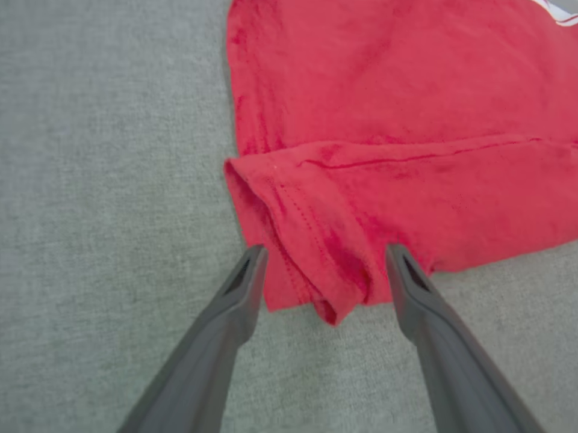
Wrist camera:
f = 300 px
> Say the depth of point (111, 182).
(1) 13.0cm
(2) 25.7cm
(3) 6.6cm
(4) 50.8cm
1
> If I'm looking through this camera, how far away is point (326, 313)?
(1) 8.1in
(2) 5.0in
2
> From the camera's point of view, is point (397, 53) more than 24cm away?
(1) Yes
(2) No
2
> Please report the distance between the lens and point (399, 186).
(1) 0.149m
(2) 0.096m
1
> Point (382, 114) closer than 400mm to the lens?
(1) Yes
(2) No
1
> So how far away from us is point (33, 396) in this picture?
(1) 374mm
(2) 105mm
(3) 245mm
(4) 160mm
2
